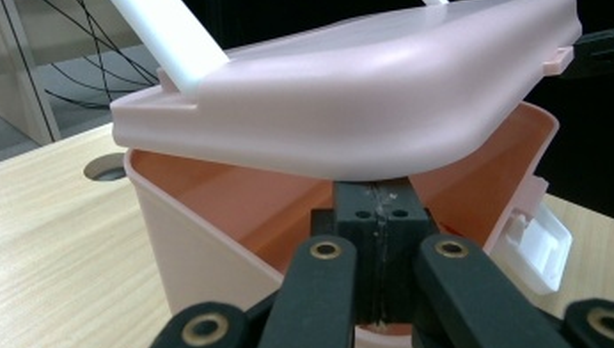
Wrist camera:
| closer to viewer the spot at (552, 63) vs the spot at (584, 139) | the spot at (552, 63) |
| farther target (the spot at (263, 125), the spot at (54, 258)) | the spot at (54, 258) |
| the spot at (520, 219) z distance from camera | 16 cm |
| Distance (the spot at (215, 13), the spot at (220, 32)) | 6 cm |
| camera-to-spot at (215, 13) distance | 128 cm |
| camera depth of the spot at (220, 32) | 131 cm |
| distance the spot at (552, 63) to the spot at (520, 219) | 8 cm |
